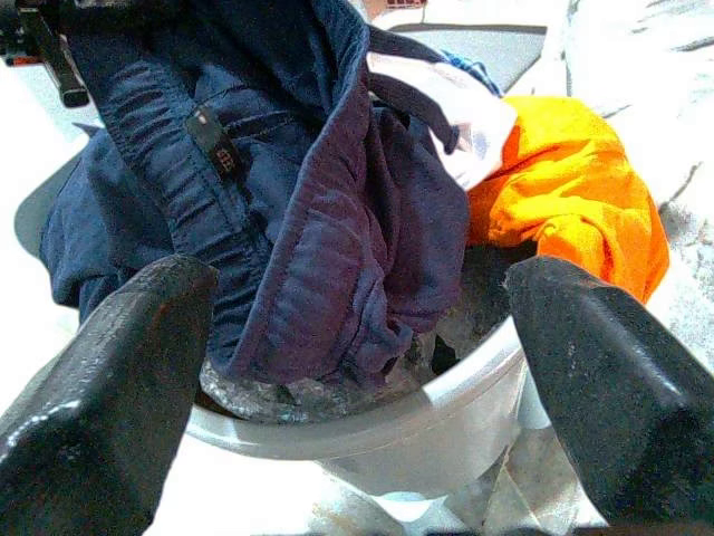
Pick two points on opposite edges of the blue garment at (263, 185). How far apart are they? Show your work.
True size: about 19.6 cm
Endpoints: (80, 163), (467, 211)
Size in the image = sqrt((467 - 80)^2 + (211 - 163)^2) = 390 px
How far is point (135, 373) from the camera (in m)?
0.065
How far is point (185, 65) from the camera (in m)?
0.204
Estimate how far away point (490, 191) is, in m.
0.262
